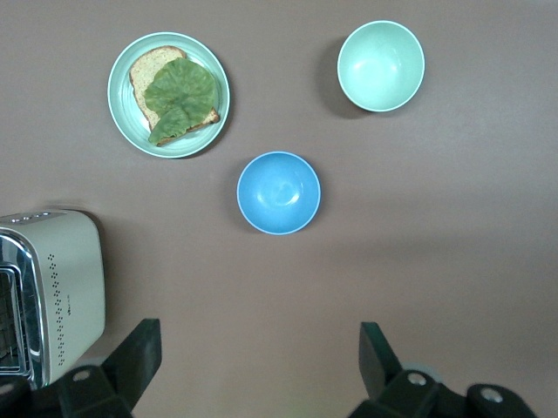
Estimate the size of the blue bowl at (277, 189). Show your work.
Physical size ≈ 13.6 cm
Opposite edges: (279, 151), (279, 234)
Apparent size = 234 - 151 = 83 px
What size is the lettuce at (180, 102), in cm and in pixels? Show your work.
Physical size ≈ 11.7 cm
Opposite edges: (176, 59), (184, 133)
Apparent size = √((184 - 176)² + (133 - 59)²) = 74 px
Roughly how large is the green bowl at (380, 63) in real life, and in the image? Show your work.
Physical size ≈ 13.5 cm
Opposite edges: (381, 21), (381, 111)
Apparent size = 111 - 21 = 90 px
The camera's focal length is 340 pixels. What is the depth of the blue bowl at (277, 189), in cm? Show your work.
Depth = focal length × physical size / apparent size = 340 × 13.6 / 83 = 55.7 cm
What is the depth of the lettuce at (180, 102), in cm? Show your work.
Depth = focal length × physical size / apparent size = 340 × 11.7 / 74 = 53.8 cm
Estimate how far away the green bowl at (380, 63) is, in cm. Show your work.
Depth = focal length × physical size / apparent size = 340 × 13.5 / 90 = 51.0 cm
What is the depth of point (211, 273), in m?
0.62
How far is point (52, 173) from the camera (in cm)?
59.0
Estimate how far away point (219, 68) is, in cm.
54.8
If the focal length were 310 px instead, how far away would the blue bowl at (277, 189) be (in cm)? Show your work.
Depth = focal length × physical size / apparent size = 310 × 13.6 / 83 = 50.8 cm
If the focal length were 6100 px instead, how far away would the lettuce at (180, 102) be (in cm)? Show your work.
Depth = focal length × physical size / apparent size = 6100 × 11.7 / 74 = 964.5 cm
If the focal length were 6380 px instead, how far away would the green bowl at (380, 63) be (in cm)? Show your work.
Depth = focal length × physical size / apparent size = 6380 × 13.5 / 90 = 957.0 cm
